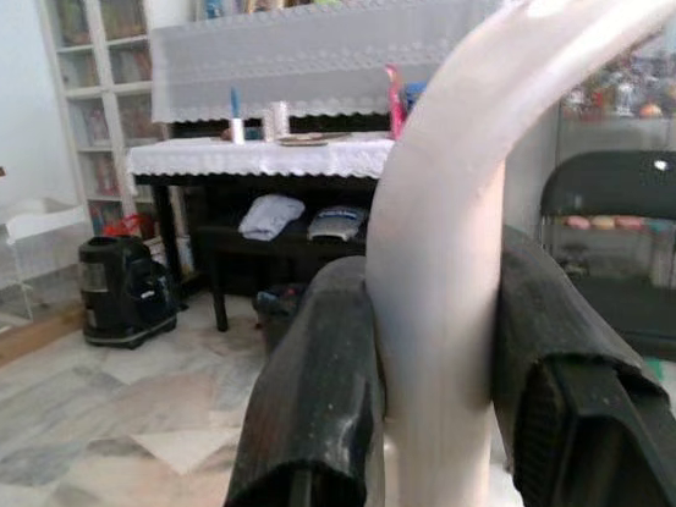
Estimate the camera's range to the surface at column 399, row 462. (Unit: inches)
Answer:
3.6 in
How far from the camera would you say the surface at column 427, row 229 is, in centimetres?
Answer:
6.8 cm
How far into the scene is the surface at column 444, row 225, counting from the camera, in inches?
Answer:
2.6 in
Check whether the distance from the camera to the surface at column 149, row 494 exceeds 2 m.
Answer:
no
